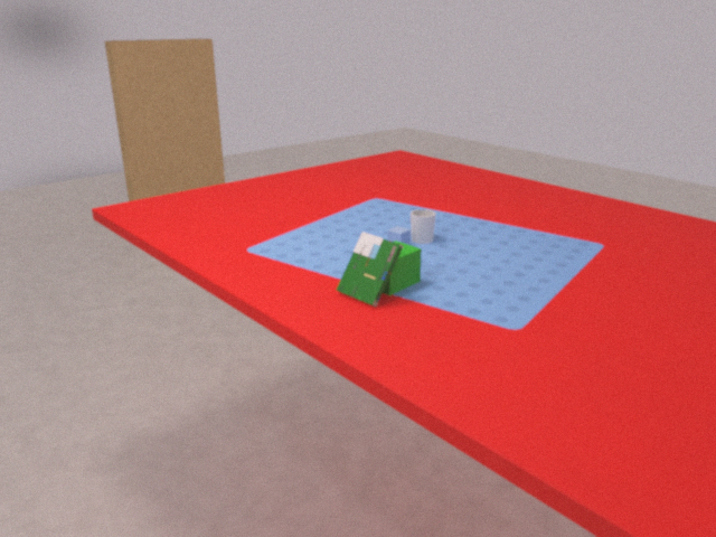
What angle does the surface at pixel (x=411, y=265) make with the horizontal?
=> around 90°
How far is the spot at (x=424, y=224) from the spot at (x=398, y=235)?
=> around 5.9 cm
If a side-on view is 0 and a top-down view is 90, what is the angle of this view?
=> around 23°
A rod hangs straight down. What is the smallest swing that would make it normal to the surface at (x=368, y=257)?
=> around 53°
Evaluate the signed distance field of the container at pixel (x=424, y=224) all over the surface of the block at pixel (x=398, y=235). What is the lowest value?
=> around 1.6 cm
